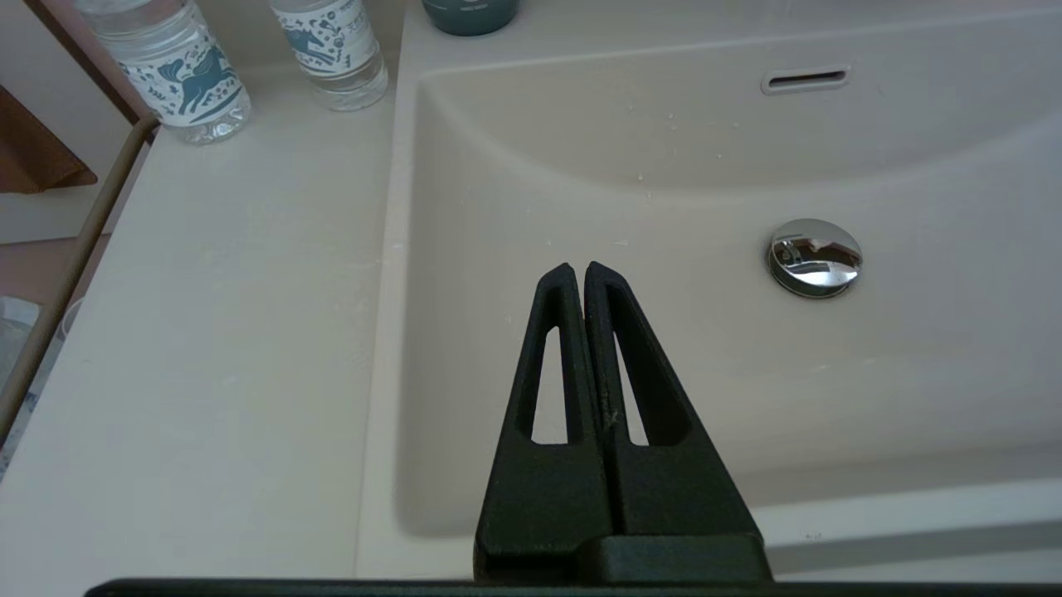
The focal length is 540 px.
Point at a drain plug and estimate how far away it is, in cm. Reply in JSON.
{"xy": [813, 251], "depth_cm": 41.3}
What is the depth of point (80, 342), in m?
0.353
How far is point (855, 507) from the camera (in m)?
0.203
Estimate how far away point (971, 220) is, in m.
0.414
